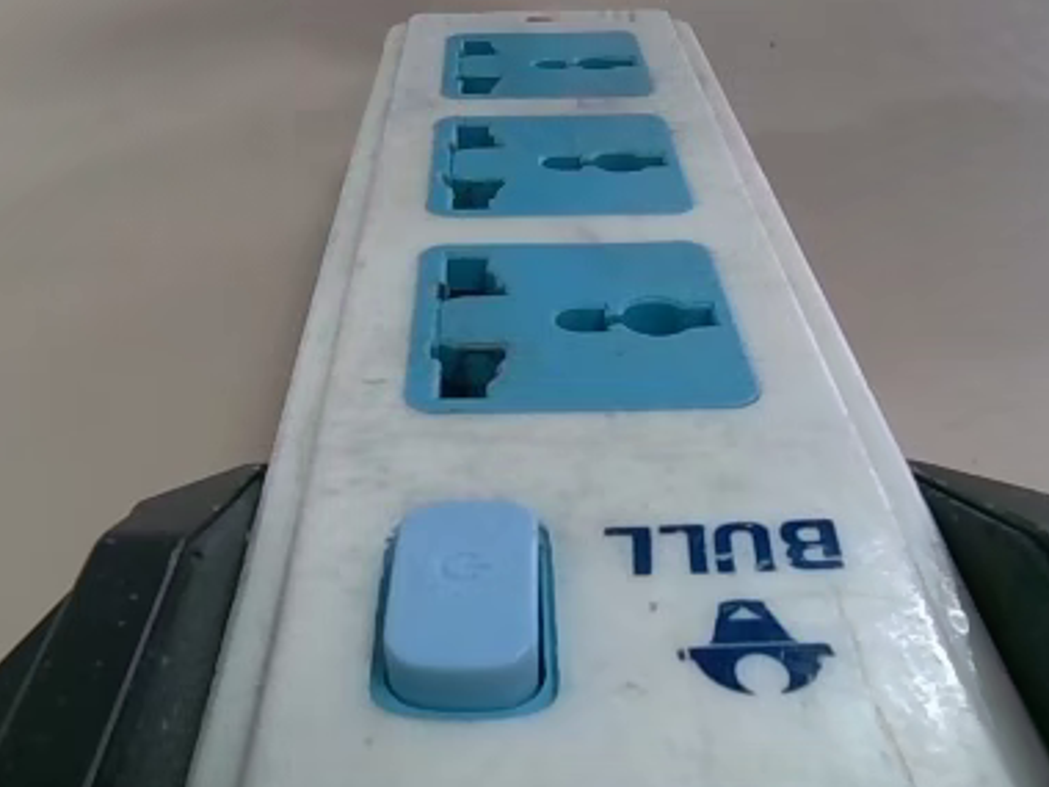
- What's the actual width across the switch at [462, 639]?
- 1 cm or so.
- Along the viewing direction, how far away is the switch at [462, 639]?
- 7 cm, roughly.
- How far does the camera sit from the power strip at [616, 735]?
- I'd estimate 7 cm.
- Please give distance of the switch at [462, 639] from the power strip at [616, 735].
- Approximately 1 cm.
